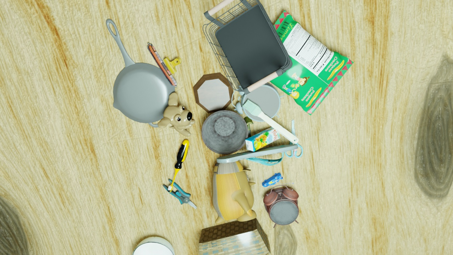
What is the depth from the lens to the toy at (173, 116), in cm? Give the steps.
Opposite edges: (174, 92), (162, 127)
Real size across the view: about 11.7 cm
Size in pixels = sqrt((174 - 162)^2 + (127 - 92)^2) = 37 px
Focal length: about 320 px
Depth = focal length * real size / size in pixels = 320 * 11.7 / 37 = 101.2 cm
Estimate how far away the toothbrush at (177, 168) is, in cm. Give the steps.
Opposite edges: (187, 139), (170, 191)
Real size across the view: about 18.3 cm
Size in pixels = sqrt((187 - 170)^2 + (191 - 139)^2) = 55 px
Depth = focal length * real size / size in pixels = 320 * 18.3 / 55 = 106.5 cm
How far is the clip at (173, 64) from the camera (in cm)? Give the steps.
Opposite edges: (163, 60), (181, 60)
Real size across the view: about 5.6 cm
Size in pixels = 181 - 163 = 18 px
Depth = focal length * real size / size in pixels = 320 * 5.6 / 18 = 99.6 cm
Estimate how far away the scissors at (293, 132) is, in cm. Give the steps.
Opposite edges: (294, 120), (286, 156)
Real size across the view: about 12.2 cm
Size in pixels = sqrt((294 - 286)^2 + (156 - 120)^2) = 37 px
Depth = focal length * real size / size in pixels = 320 * 12.2 / 37 = 105.5 cm
